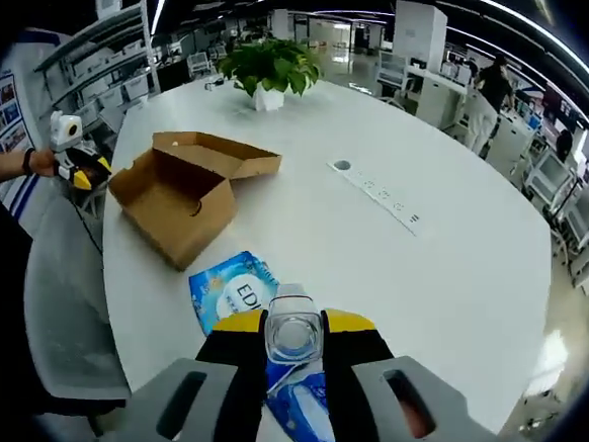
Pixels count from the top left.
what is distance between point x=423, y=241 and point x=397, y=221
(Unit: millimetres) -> 67 mm
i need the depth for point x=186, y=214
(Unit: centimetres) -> 39.4 cm
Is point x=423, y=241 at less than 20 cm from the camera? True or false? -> false
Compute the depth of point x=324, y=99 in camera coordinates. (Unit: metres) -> 0.821 m
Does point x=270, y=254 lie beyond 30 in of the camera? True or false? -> false
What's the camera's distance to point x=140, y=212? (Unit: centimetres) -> 40.2 cm
